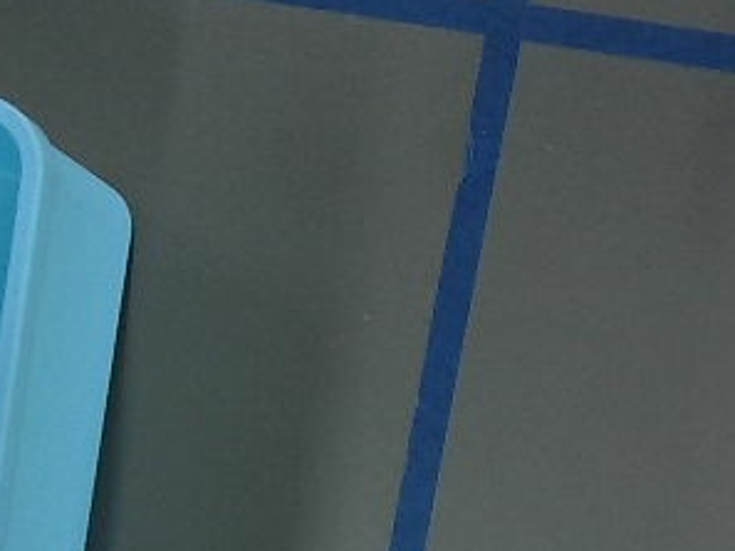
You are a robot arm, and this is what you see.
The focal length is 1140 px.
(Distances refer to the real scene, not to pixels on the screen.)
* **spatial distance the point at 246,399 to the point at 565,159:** 11.6 centimetres
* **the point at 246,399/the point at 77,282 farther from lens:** The point at 246,399
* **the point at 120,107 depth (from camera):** 33.8 centimetres
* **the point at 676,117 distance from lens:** 33.0 centimetres
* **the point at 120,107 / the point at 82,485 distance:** 11.1 centimetres
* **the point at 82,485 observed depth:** 31.7 centimetres
